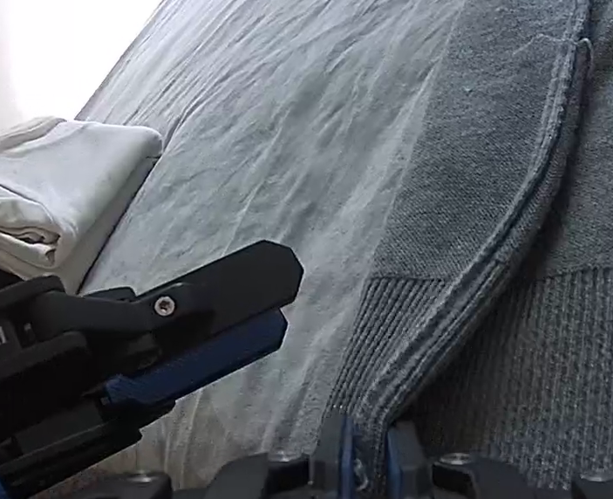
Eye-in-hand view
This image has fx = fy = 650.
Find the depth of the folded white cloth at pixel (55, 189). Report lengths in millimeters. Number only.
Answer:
512
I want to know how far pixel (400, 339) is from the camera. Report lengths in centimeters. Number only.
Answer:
16.5
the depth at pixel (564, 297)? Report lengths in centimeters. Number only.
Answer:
15.1
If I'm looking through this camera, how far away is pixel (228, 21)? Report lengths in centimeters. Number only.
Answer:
67.9
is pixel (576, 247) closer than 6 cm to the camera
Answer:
no
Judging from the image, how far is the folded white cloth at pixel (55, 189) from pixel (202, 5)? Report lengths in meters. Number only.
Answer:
0.527
